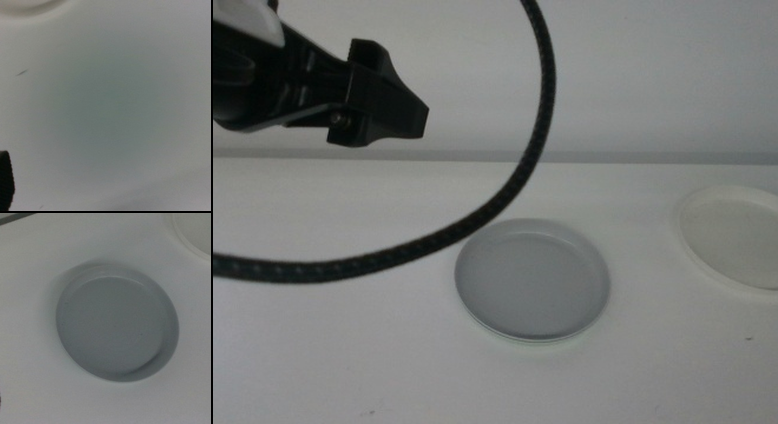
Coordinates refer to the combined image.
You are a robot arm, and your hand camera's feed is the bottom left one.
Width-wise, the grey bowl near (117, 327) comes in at 7 in.
